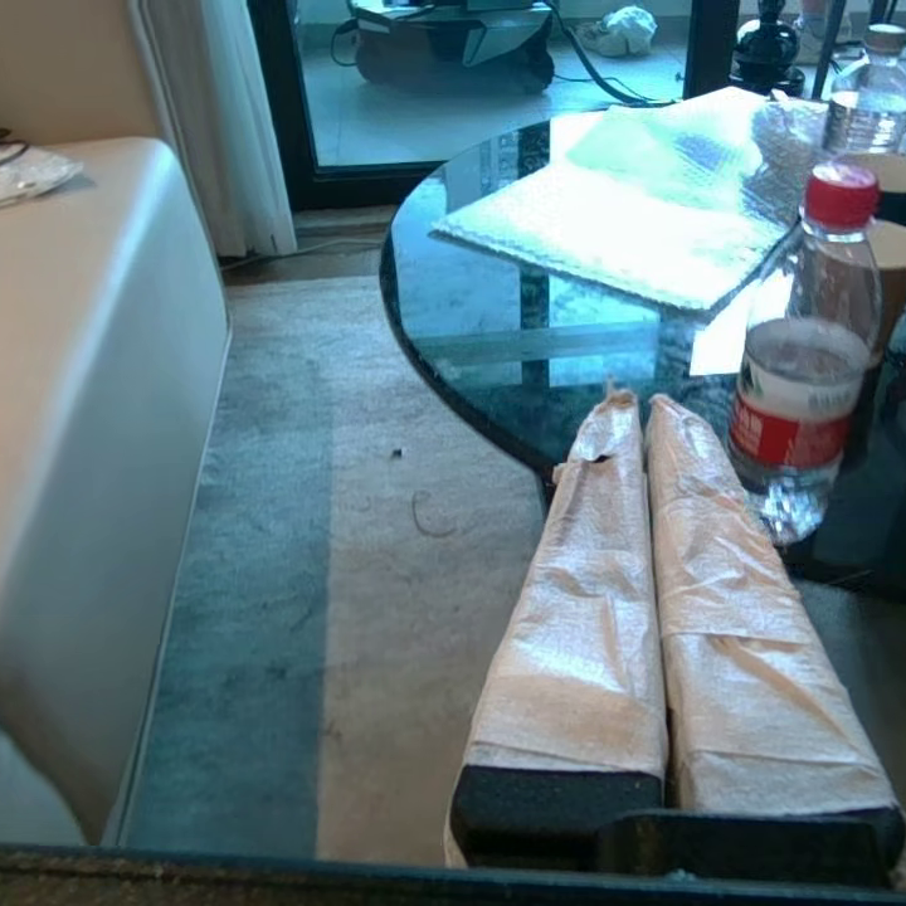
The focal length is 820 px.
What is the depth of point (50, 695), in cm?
52.6
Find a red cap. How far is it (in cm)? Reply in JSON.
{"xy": [839, 199], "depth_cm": 37.0}
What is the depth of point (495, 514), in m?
1.13
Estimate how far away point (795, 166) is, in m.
0.86
